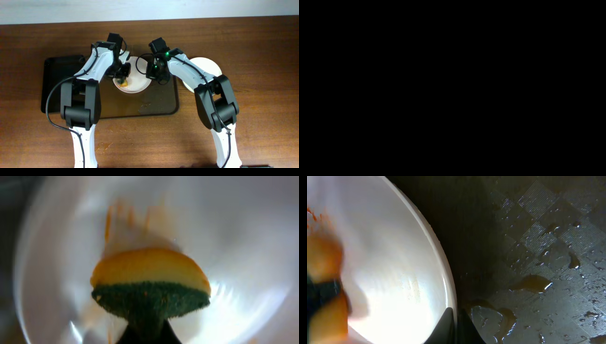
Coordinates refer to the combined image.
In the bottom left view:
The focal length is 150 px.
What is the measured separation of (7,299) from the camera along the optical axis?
83 mm

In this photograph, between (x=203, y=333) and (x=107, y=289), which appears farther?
(x=203, y=333)

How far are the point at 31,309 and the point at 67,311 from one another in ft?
0.062

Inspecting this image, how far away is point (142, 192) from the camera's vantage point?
74mm

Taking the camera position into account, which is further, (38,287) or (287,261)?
(287,261)

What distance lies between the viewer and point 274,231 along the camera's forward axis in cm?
9.3

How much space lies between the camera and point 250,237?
0.091 m

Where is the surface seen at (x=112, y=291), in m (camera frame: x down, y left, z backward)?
(0.015, 0.018, -0.073)

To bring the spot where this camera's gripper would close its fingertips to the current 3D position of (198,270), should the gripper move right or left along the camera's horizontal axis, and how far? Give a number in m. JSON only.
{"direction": "right", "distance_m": 0.031}

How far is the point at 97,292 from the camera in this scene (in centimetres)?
7.6

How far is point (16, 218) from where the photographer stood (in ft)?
0.234

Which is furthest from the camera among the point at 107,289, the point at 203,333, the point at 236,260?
the point at 203,333

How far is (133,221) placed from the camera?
7.9 cm

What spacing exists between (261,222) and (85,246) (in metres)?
0.102

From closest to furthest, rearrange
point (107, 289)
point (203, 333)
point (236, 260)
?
point (107, 289) → point (236, 260) → point (203, 333)

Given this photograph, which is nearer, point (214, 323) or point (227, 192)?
point (227, 192)

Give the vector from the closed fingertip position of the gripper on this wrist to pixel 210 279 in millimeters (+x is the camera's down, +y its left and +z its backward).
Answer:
(-21, -41, -5)

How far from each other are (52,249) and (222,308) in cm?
11.5

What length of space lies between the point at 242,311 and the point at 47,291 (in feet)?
0.437

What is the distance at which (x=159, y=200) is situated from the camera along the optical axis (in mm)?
77

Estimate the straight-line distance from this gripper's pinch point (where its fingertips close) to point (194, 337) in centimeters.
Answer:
5.2

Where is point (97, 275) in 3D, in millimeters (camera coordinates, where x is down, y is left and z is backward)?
(8, 29, -83)

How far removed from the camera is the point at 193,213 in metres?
0.081

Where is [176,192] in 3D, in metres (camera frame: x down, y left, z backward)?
(-0.034, -0.013, -0.076)

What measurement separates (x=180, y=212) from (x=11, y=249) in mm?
88

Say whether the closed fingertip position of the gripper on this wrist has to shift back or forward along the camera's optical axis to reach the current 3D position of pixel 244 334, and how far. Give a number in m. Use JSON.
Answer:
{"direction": "forward", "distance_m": 0.030}

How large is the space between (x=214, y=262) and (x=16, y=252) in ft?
0.359
